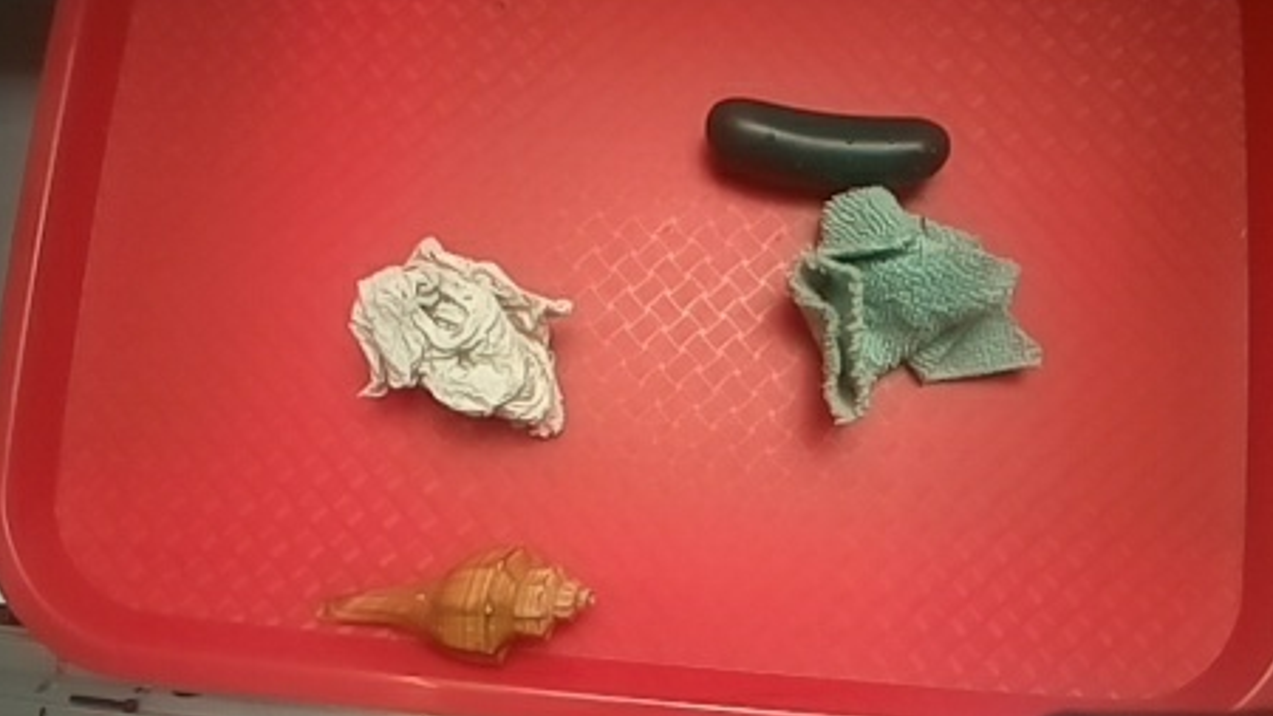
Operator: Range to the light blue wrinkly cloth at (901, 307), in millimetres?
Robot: 271 mm
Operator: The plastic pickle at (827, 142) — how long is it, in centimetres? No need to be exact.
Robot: 7 cm
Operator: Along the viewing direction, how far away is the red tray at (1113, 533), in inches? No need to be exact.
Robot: 11 in
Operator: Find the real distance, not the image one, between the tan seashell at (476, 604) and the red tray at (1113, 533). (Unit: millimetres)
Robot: 197 mm
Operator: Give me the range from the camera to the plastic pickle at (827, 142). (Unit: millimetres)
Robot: 282 mm
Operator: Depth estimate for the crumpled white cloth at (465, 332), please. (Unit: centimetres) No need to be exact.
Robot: 26 cm
